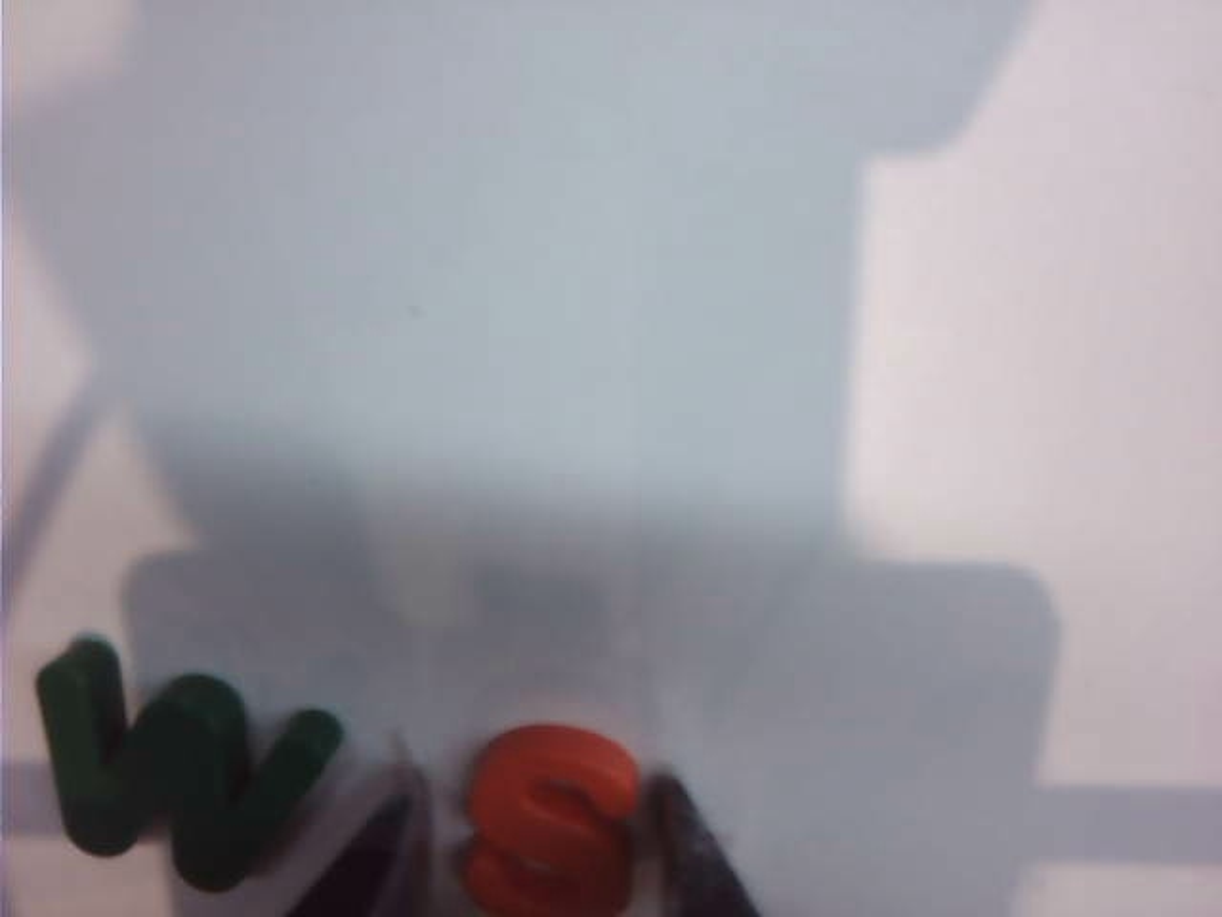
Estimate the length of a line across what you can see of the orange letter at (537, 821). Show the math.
Physical span ≈ 1.7 cm
Edge pixels: (473, 818), (625, 826)
Apparent span = √((625 - 473)² + (826 - 818)²) = 152 px
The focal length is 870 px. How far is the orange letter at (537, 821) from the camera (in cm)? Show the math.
Distance from the camera = focal length · physical span / apparent span = 870 · 1.7 / 152 = 9.7 cm
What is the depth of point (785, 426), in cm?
8.7
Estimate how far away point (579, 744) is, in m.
0.094
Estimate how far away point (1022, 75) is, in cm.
7.8
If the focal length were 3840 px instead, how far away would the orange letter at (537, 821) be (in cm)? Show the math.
Distance from the camera = focal length · physical span / apparent span = 3840 · 1.7 / 152 = 42.9 cm
